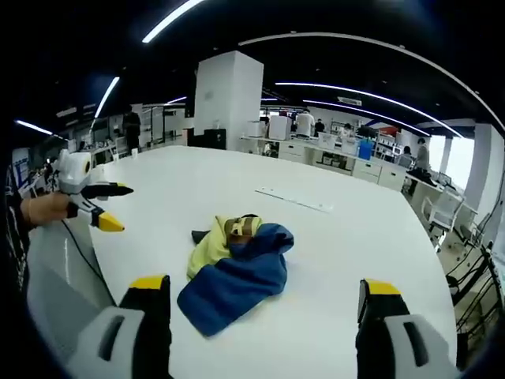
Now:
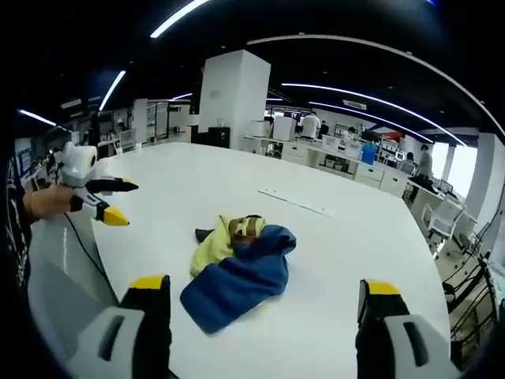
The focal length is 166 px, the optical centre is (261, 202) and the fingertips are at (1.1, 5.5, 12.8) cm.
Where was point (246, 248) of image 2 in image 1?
[242, 247]
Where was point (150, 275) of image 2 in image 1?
[149, 275]
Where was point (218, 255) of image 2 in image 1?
[214, 256]
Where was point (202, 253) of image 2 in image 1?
[198, 255]
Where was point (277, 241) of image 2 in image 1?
[274, 239]
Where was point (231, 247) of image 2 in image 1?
[227, 247]
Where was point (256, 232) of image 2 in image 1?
[252, 231]
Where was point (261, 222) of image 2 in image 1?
[257, 221]
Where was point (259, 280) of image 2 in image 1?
[256, 280]
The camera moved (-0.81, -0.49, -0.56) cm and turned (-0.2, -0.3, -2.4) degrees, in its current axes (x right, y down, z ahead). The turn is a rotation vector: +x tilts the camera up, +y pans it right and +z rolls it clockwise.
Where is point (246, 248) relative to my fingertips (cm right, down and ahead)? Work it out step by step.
Same point in image 1: (242, 247)
Lens distortion: small
Without the rotation = (242, 247) rotated by (0.2, 0.3, 2.4) degrees = (241, 246)
Disparity in x = 241 - 246 = -5 px, too small to triangulate
Depth by eye ~ 28.6 cm
Right of the camera ~ -2.8 cm
Down from the camera ~ 8.1 cm
Offset = (right, down, depth) - fingertips = (-2.8, 8.1, 28.6) - (1.1, 5.5, 12.8) = (-3.9, 2.6, 15.8) cm
Is that point where the fingertips would close? no
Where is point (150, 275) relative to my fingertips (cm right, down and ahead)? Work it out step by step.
Same point in image 1: (149, 275)
Lens distortion: too large to triangulate
Depth by eye ~ 24.2 cm
Right of the camera ~ -21.2 cm
Down from the camera ~ 13.8 cm
Offset = (right, down, depth) - fingertips = (-21.2, 13.8, 24.2) - (1.1, 5.5, 12.8) = (-22.3, 8.3, 11.4) cm
Is that point where the fingertips would close? no
